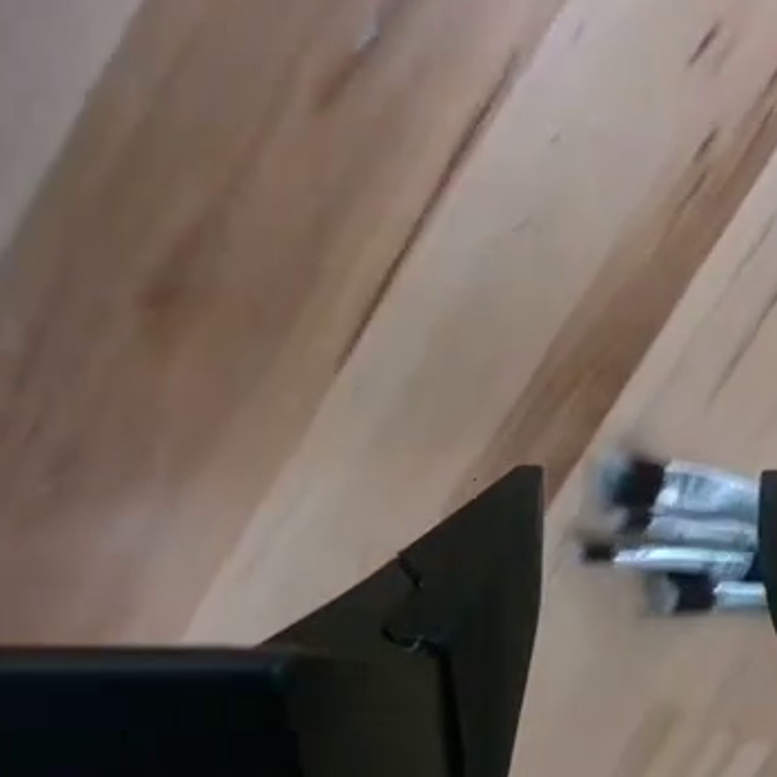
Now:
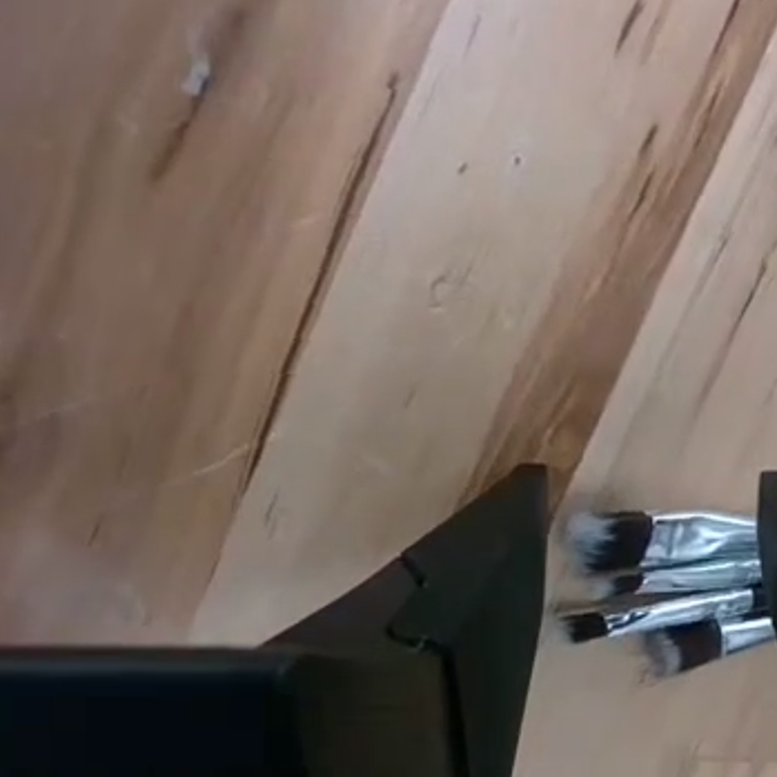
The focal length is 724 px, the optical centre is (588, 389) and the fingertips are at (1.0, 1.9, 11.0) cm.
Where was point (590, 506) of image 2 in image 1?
[618, 444]
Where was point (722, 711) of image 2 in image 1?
[710, 673]
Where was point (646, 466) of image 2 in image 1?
[671, 420]
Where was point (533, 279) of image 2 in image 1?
[595, 240]
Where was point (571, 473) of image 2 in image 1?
[603, 415]
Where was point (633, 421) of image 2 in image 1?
[664, 379]
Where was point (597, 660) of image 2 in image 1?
[605, 589]
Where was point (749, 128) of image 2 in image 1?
out of view
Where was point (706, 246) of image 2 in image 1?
[746, 240]
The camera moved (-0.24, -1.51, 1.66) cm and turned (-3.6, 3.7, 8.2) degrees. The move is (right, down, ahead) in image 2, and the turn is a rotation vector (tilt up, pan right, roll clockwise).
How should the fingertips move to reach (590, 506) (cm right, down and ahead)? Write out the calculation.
In image 1: (618, 444)
Lens distortion: small
Without the rotation = (618, 444) rotated by (3.6, -3.7, -8.2) degrees = (576, 397)
Parallax in y = 397 - 506 = -109 px
Pixels from centre = 397 - 389 = 8 px
Depth = (focal length * move down - pixels from centre * move ahead) / parallax = (724 * (-1.51) - 8 * 1.66) / (-109) = (-1093.24 - 13.28) / (-109) = -1106.52 / (-109) = 10.2 cm
Right of the camera = (x - centre x) * depth / focal length = (590 - 588) * 10.2 / 724 = 0.0 cm
Down from the camera = (y - centre y) * depth / focal length = (506 - 389) * 10.2 / 724 = 1.6 cm
From the fingertips = (right, down, depth) - fingertips = (0.0, 1.6, 10.2) - (1.0, 1.9, 11.0) = (-1.0, -0.3, -0.8) cm
If I closed now, would that point be between the fingertips? yes
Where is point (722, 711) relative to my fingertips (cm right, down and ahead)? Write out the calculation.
In image 1: (710, 673)
Lens distortion: small
Without the rotation = (710, 673) rotated by (3.6, -3.7, -8.2) degrees = (695, 603)
Parallax in y = 603 - 711 = -108 px
Pixels from centre = 603 - 389 = 214 px
Depth = (focal length * move down - pixels from centre * move ahead) / parallax = (724 * (-1.51) - 214 * 1.66) / (-108) = (-1093.24 - 355.24) / (-108) = -1448.48 / (-108) = 13.4 cm
Right of the camera = (x - centre x) * depth / focal length = (722 - 588) * 13.4 / 724 = 2.5 cm
Down from the camera = (y - centre y) * depth / focal length = (711 - 389) * 13.4 / 724 = 6.0 cm
From the fingertips = (right, down, depth) - fingertips = (2.5, 6.0, 13.4) - (1.0, 1.9, 11.0) = (1.5, 4.1, 2.4) cm
If I closed now, would that point be between the fingertips? no
